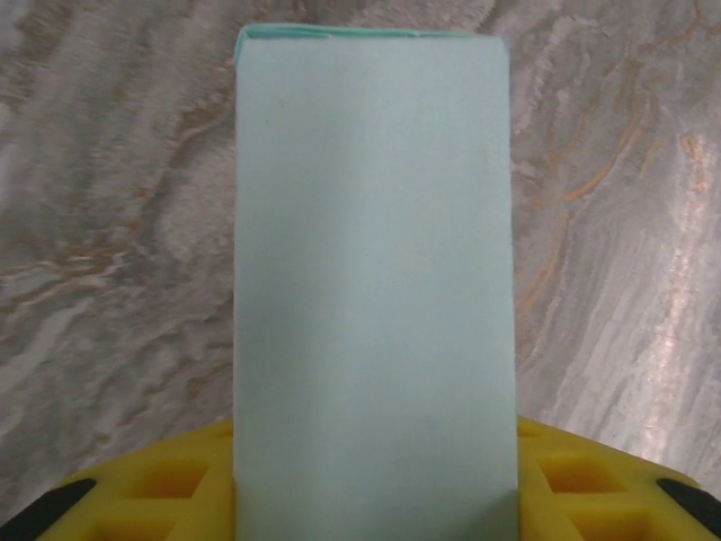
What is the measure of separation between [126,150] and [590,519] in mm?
221

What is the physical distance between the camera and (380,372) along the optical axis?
63 mm

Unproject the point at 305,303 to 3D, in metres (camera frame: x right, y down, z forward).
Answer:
(-0.009, 0.005, 0.063)

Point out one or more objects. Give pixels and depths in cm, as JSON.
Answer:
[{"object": "paper box", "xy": [372, 249], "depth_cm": 6.3}]

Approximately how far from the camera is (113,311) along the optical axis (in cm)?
20.2

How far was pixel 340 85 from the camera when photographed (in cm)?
6.4

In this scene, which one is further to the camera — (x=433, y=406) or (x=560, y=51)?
(x=560, y=51)

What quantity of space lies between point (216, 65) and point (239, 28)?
0.064 ft

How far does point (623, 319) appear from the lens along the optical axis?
0.172 m

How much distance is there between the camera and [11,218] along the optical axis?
0.210 metres

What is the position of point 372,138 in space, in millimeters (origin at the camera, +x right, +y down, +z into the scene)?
(1, -19, 64)

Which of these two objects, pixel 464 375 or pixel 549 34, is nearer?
pixel 464 375

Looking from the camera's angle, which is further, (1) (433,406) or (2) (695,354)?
(2) (695,354)

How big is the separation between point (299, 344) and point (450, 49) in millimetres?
48

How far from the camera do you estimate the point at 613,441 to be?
0.171 metres

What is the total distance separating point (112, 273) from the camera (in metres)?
0.202

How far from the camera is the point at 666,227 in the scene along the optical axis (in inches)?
6.74

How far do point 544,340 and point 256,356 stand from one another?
0.471 ft
